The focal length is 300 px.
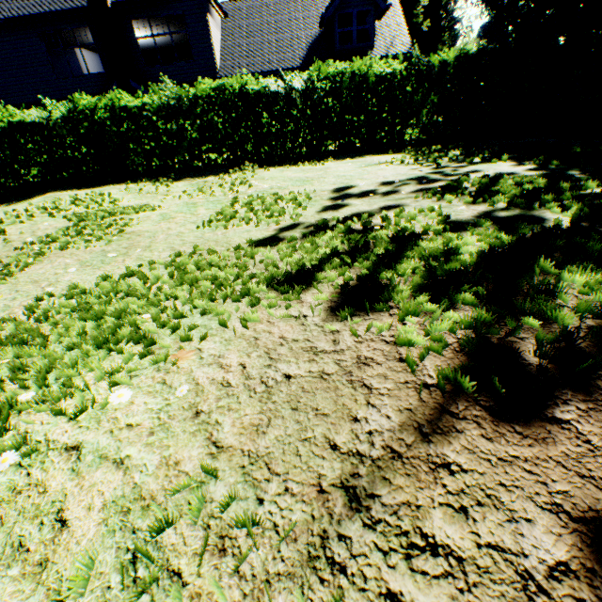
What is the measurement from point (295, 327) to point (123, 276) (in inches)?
81.1

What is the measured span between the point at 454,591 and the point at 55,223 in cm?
712

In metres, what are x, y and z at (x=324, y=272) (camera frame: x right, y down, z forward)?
(0.20, -0.25, 2.58)

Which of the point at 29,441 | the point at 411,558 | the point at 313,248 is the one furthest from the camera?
the point at 313,248

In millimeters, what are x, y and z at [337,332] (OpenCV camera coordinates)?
(223, 194, 1854)

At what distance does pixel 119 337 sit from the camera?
205cm

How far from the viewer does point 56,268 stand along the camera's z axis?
361cm

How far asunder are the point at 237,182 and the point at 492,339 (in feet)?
21.7

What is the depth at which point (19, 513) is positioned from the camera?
112 cm

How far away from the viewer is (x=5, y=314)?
248 cm

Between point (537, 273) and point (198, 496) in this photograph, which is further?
point (537, 273)

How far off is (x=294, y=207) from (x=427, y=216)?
1923mm

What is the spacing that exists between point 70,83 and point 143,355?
22856mm

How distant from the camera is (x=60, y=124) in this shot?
9.16m

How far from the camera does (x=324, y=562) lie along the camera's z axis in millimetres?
883

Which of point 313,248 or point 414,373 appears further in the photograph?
point 313,248

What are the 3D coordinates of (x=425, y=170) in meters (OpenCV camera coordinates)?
(2.29, -2.39, 5.53)

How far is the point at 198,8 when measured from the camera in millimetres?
15258

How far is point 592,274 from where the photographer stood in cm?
180

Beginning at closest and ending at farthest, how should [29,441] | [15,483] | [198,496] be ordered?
1. [198,496]
2. [15,483]
3. [29,441]

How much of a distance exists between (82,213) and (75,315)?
458 centimetres

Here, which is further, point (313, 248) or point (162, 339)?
point (313, 248)

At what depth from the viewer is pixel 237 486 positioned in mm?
1096
